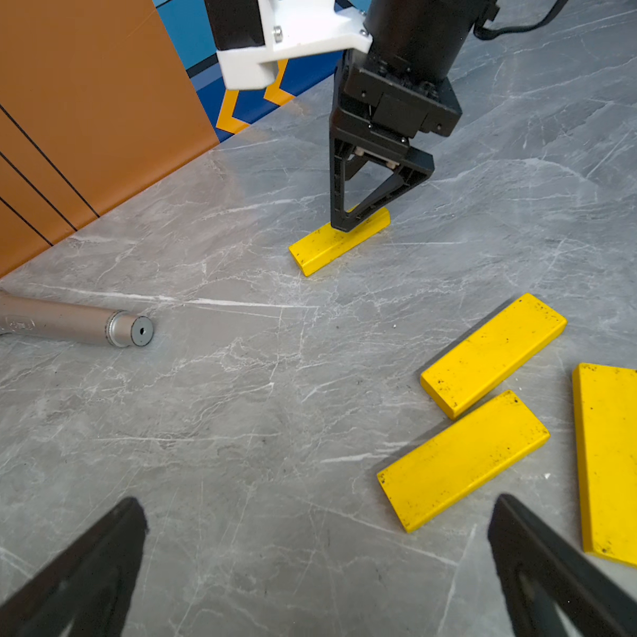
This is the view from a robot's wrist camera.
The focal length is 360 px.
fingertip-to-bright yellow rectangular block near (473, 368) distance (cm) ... 15.8
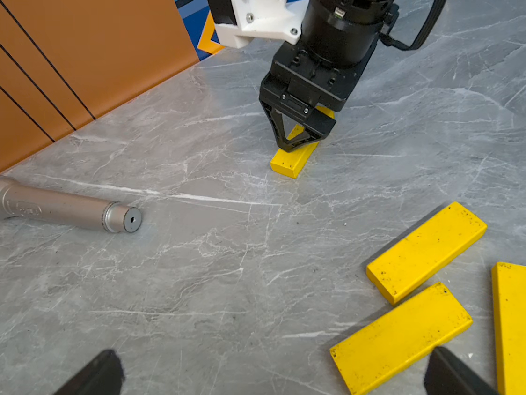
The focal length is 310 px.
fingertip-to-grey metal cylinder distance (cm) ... 41.7
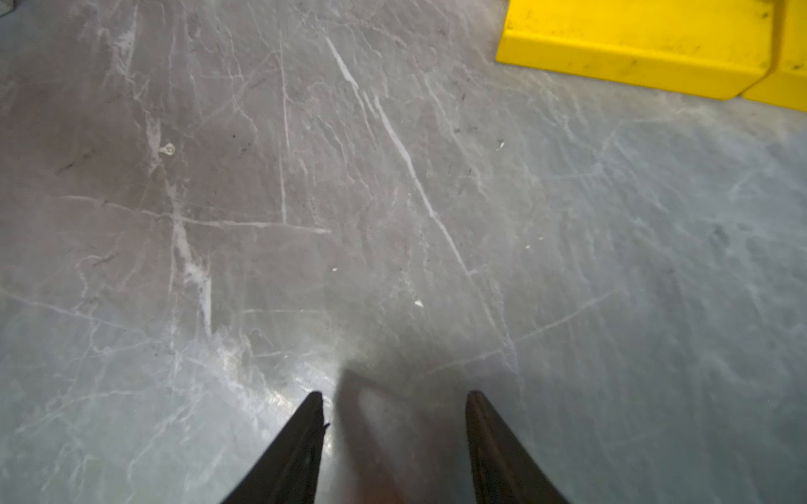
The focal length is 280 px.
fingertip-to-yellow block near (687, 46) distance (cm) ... 15.8
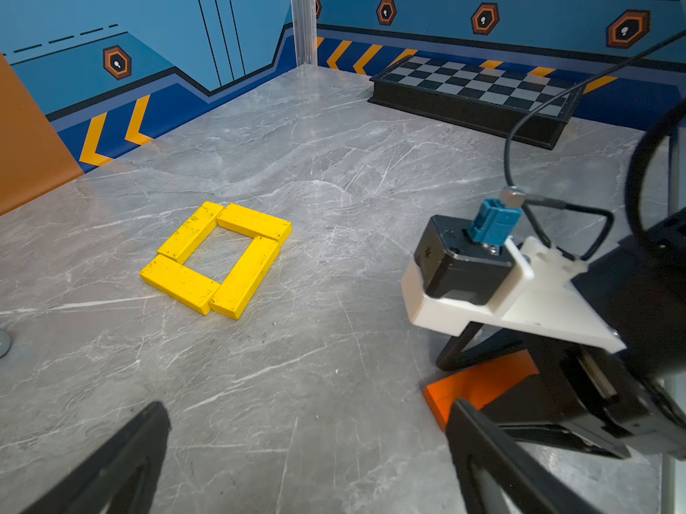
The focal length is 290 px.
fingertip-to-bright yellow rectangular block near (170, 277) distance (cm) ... 25.2
